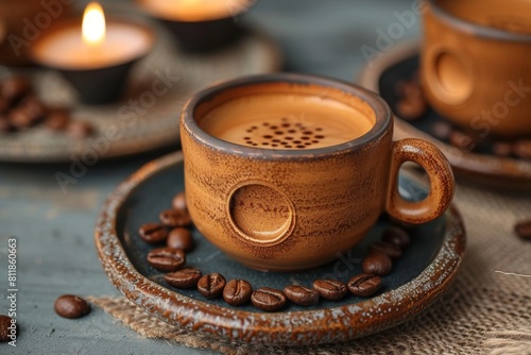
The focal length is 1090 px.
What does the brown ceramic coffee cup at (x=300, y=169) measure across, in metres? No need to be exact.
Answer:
0.09 metres
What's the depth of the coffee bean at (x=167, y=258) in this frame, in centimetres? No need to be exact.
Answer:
36 centimetres
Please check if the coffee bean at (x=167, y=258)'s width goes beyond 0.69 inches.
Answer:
No
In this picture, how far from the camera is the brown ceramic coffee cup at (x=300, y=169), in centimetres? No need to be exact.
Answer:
33 centimetres
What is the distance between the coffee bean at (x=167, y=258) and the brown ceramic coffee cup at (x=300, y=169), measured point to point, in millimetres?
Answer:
60 millimetres
